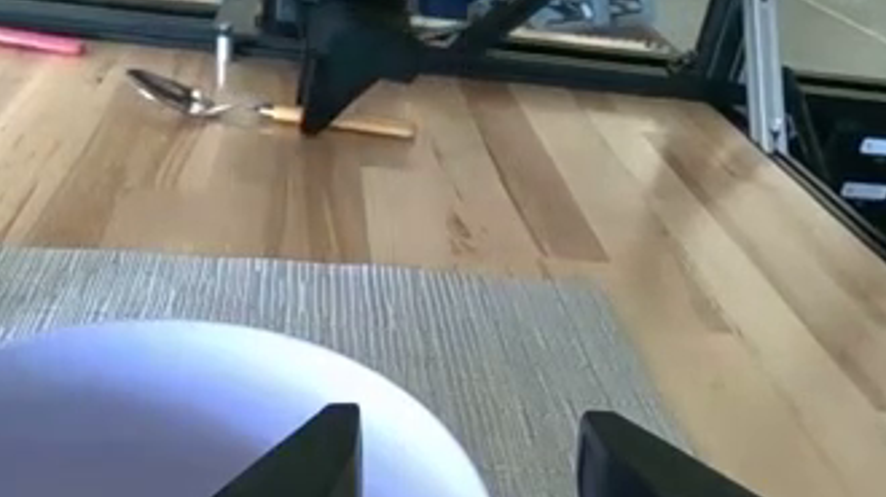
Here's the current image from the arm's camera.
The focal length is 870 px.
How far ahead of the fingertips is the bowl @ (x=36, y=460), measured along the gripper's pointing direction? Roughly is fine.
~11 cm
What move in the plane perpendicular to the gripper's axis makes the tool tip face the bowl @ (x=36, y=460) head-on? Roughly is fine.
11 cm to the left / 6 cm down
